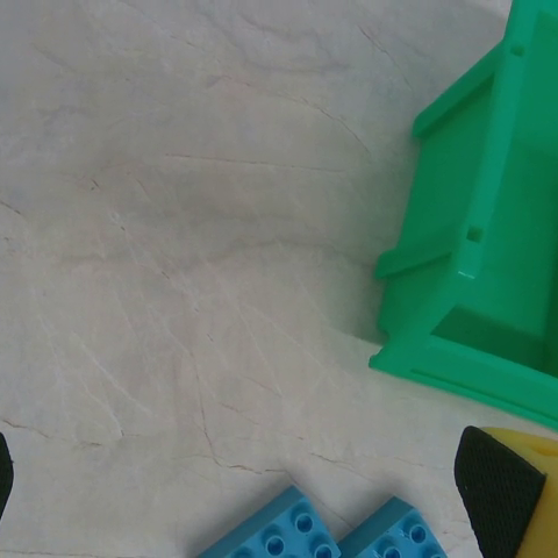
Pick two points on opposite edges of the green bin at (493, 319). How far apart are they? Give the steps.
True size ≈ 16.6 cm
Edges: (489, 51), (489, 403)
Size in pixels = 403 − 51 = 352 px
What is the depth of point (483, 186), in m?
0.184
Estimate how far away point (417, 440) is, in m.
0.241
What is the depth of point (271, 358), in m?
0.235
